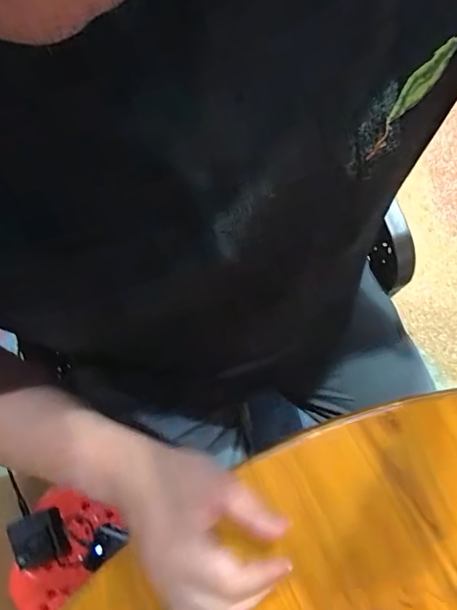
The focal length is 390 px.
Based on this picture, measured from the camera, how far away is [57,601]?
1.956 feet

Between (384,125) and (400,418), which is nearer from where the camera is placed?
(384,125)

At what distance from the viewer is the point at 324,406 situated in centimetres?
57.9

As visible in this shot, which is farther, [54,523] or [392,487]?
[54,523]

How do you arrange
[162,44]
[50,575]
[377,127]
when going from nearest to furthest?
[377,127] → [162,44] → [50,575]

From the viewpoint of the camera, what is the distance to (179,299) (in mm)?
389

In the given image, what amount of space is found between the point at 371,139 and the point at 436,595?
15.68 inches

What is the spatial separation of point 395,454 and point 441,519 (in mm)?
76

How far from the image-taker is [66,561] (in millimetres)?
609

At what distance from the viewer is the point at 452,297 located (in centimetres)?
116.9

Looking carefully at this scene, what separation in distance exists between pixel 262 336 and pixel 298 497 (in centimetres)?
16.8

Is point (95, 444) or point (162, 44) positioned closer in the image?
point (95, 444)

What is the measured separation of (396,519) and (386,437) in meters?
0.079

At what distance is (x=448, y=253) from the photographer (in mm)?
1209

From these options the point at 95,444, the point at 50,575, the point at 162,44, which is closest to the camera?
the point at 95,444

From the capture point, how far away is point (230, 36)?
0.347 meters

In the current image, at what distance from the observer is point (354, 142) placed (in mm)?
236

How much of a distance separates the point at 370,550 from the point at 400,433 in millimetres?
118

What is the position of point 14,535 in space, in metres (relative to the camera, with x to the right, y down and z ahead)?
(-0.340, 0.371, 0.602)

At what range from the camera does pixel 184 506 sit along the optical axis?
0.853 feet

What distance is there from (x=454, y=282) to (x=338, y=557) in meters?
1.061

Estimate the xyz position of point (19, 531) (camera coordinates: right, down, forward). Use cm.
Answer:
(-33.3, 36.6, 60.4)

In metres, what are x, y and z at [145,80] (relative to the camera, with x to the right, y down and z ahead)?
(-0.066, -0.180, 0.360)
